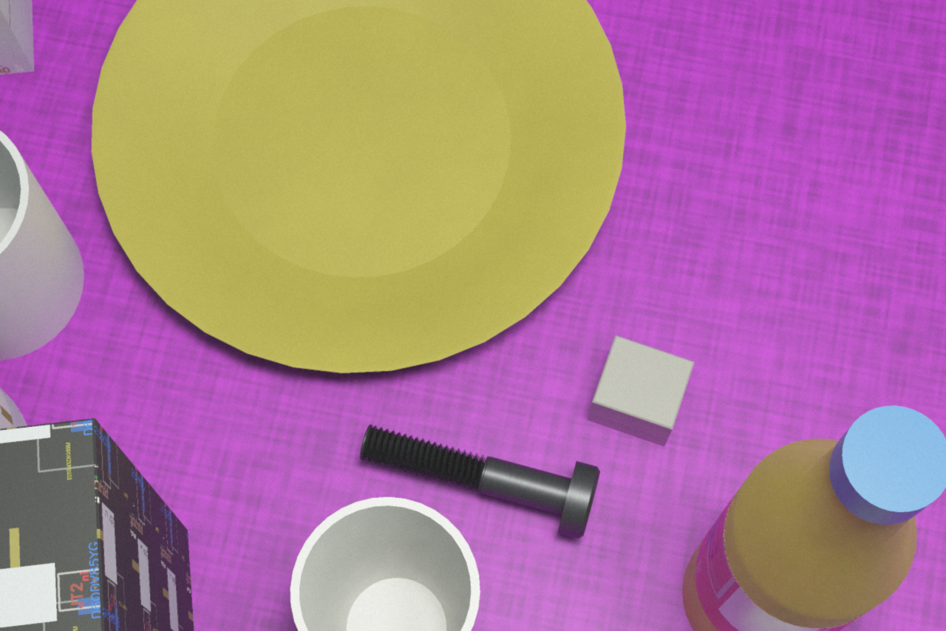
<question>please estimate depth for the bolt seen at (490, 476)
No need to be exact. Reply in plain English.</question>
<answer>The depth of the bolt seen at (490, 476) is 65 centimeters.</answer>
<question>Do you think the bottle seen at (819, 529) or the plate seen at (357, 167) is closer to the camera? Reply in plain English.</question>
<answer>Checking the bottle seen at (819, 529) against the plate seen at (357, 167), the one with less depth is the bottle.</answer>
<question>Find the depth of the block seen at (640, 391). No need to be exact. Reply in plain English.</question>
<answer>In camera coordinates, the block seen at (640, 391) has a depth of 66 centimeters.</answer>
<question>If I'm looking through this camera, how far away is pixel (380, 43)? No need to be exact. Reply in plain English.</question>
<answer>The distance from the camera to pixel (380, 43) is 74 centimeters.</answer>
